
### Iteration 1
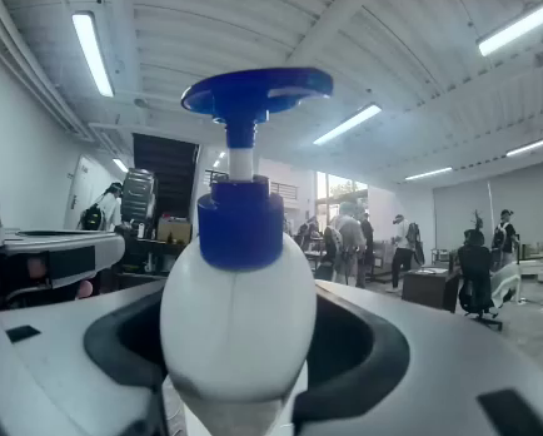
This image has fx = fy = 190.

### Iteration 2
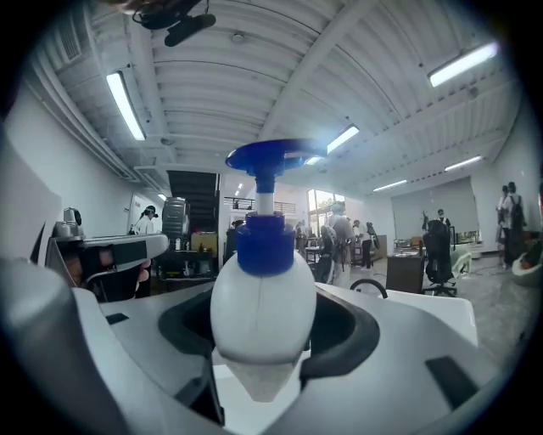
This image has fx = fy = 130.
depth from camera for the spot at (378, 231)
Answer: About 4.36 m
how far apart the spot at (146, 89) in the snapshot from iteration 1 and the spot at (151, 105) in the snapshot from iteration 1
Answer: About 0.40 m
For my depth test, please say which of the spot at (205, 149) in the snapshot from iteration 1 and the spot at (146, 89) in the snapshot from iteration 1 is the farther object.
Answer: The spot at (205, 149) in the snapshot from iteration 1
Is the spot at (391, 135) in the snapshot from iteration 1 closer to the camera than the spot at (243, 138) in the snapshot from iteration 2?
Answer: No
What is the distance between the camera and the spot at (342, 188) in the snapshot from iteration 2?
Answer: About 4.35 m
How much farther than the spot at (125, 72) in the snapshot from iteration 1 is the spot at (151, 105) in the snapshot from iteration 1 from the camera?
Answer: About 0.76 m
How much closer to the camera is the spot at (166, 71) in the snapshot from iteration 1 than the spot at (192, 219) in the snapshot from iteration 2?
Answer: 2.03 m
